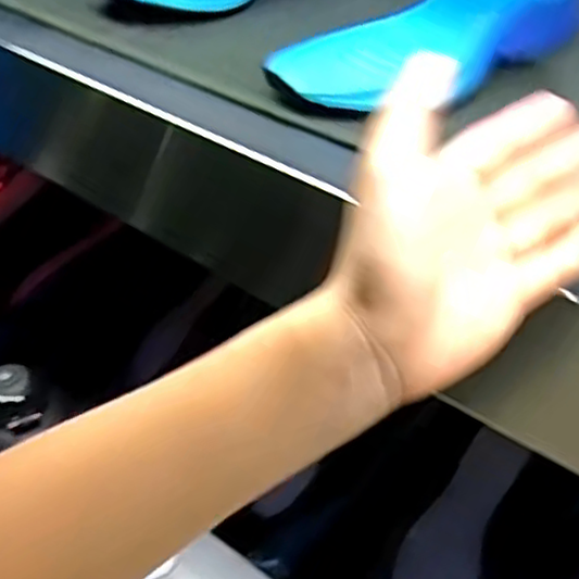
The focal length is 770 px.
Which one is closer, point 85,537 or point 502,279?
point 85,537

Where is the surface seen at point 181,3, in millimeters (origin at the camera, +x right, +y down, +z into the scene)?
(-78, -207, 566)

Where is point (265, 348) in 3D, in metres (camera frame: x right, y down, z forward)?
(-0.008, 0.020, 0.261)

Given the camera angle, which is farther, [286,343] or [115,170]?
[115,170]

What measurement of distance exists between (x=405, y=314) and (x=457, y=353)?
2.7cm

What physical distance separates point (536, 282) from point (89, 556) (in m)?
0.196

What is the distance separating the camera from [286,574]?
68.6 cm

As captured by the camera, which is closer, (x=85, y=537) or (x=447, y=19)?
(x=85, y=537)

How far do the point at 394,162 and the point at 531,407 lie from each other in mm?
598

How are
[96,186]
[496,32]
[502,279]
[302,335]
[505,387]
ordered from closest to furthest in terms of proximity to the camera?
[302,335] → [502,279] → [496,32] → [505,387] → [96,186]

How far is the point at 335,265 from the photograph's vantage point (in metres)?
0.272

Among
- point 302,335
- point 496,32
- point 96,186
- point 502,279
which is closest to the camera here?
point 302,335

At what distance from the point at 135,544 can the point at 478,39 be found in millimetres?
390

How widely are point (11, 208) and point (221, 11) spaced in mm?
476

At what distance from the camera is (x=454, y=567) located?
0.672m

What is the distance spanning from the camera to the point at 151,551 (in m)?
0.272

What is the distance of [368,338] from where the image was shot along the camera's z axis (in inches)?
10.11

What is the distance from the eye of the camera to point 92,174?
1105 millimetres

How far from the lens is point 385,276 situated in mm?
256

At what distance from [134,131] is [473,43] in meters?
0.710

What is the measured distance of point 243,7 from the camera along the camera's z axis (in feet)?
2.013

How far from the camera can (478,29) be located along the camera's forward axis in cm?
51.0

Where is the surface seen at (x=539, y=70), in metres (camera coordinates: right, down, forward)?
(0.168, -0.147, 0.520)
